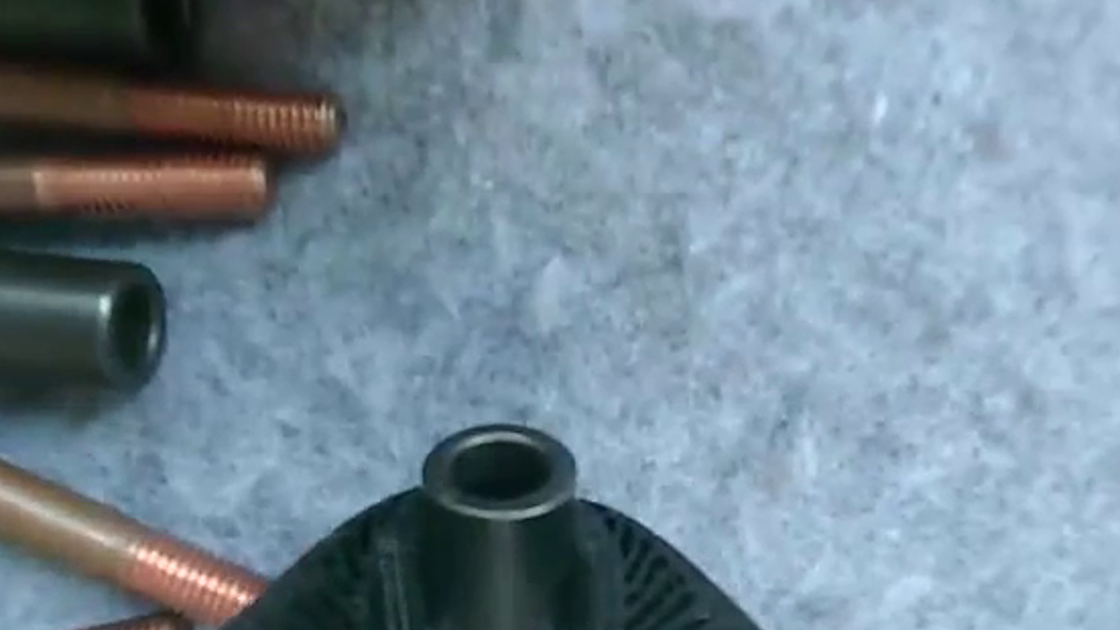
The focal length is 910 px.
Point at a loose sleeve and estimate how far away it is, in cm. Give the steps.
Pixel: (55, 318)
Endpoints: (49, 387), (55, 256)
Apparent size = √((55 − 49)² + (387 − 256)²) = 131 px
True size ≈ 1.9 cm
Distance from the camera = focal length × true size / apparent size = 910 × 1.9 / 131 = 13.2 cm
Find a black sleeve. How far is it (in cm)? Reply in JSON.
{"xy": [496, 582], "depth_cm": 10.7}
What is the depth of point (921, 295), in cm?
13.5
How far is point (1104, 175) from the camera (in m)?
0.133
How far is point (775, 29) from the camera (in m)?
0.133
